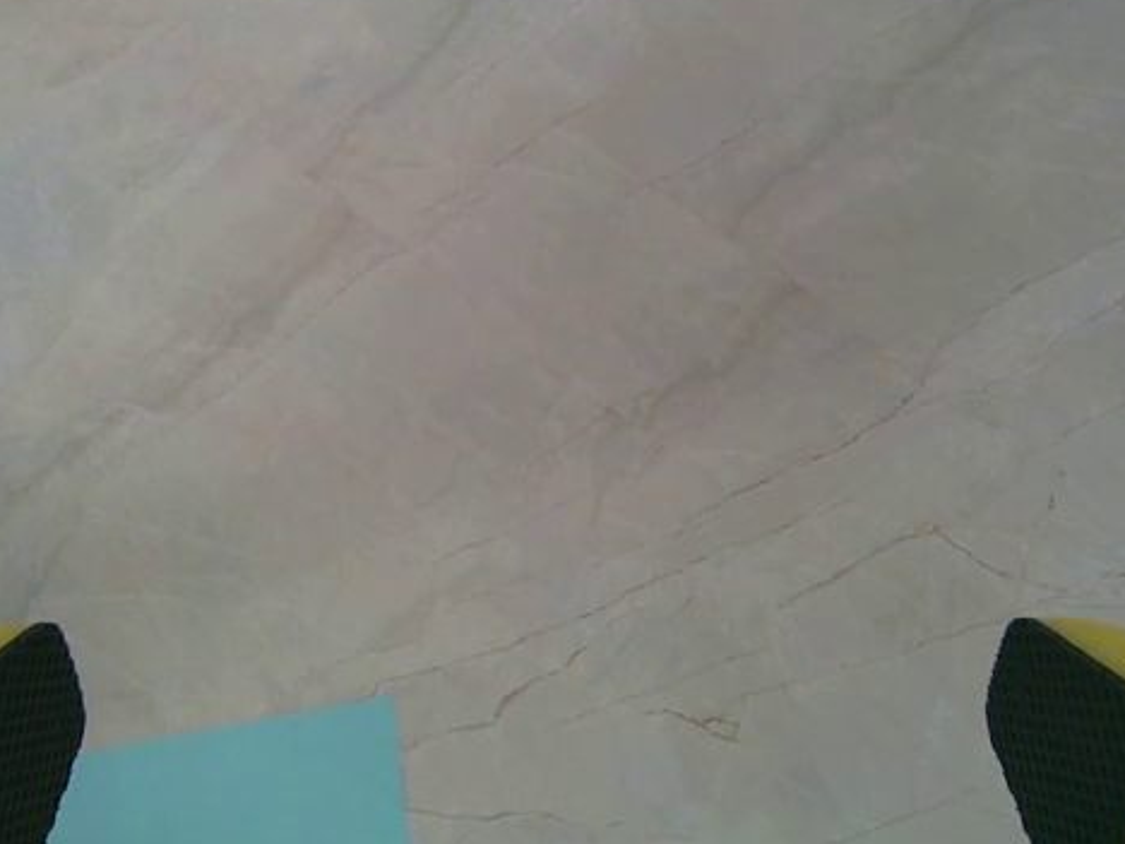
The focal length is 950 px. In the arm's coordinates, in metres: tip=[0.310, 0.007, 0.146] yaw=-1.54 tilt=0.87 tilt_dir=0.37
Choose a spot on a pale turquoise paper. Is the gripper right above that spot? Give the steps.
Pale turquoise paper: at (292, 801)
Going straight down, the gripper lands at: (757, 659)
Gap right in the image ≈ -0.123 m
Gap up in the image ≈ -0.035 m
Image right, in the arm's axes = (cos(yaw), sin(yaw)) = (cos(-1.54), sin(-1.54)) = (0.031, -1.000)
Image up, in the arm's axes = (-sin(yaw), cos(yaw)) = (1.000, 0.031)
Move = gap right × image right + gap up × image up = -0.123 × (0.031, -1.000) + (-0.035) × (1.000, 0.031) = (-0.039, 0.122) m
Goal = tip + move = (0.310, 0.007) + (-0.039, 0.122) = (0.271, 0.129) m
Distance to move = √((-0.039)² + 0.122²) = 0.128 m
Lined up (within 0.02 m)? 0.128 ≥ 0.02, so no
